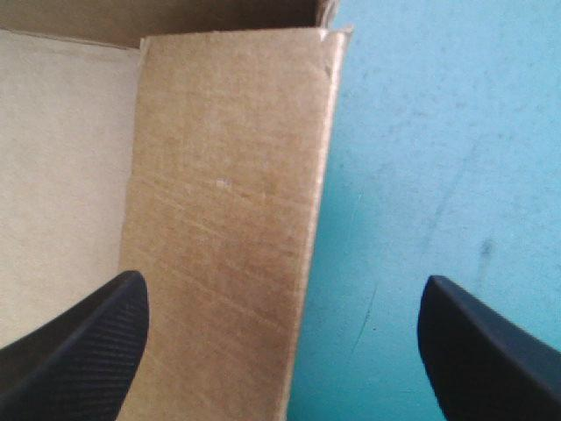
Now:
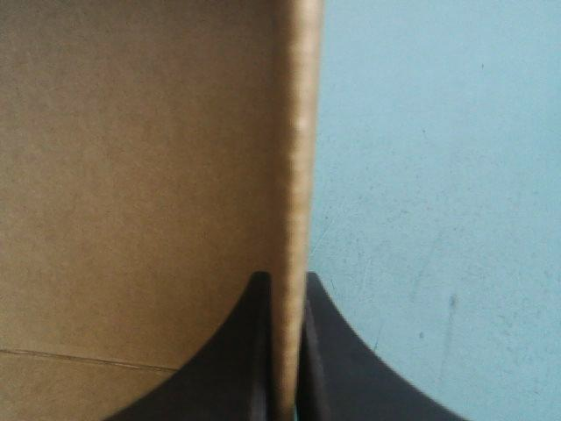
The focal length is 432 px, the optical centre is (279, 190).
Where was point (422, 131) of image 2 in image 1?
out of view
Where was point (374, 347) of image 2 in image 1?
[367, 316]
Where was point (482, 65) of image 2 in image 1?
out of view
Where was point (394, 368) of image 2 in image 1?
[395, 342]
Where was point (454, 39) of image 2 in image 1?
out of view
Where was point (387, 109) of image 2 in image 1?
out of view
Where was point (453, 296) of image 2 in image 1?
[488, 241]
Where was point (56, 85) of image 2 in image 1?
out of view
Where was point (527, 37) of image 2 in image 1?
out of view
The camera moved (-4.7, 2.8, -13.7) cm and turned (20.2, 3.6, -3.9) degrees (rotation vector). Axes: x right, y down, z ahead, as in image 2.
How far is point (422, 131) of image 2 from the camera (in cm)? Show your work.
In image 1: out of view, so can't triangulate
Estimated depth ≈ 38.7 cm
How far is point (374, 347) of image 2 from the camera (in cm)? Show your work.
In image 1: (367, 316)
Lens distortion: small
Corrected for the turn = (367, 316) rotated by (-20.2, -3.6, 3.9) degrees = (337, 513)
Disparity in y = 513 - 347 = 166 px
Pixels from centre = 513 - 190 = 323 px
Depth = (focal length · move down - pixels from centre · move ahead) / disparity = (432 · 2.8 - 323 · (-13.7)) / 166 = (1209.6 - (-4425.1)) / 166 = 5634.7 / 166 = 33.9 cm
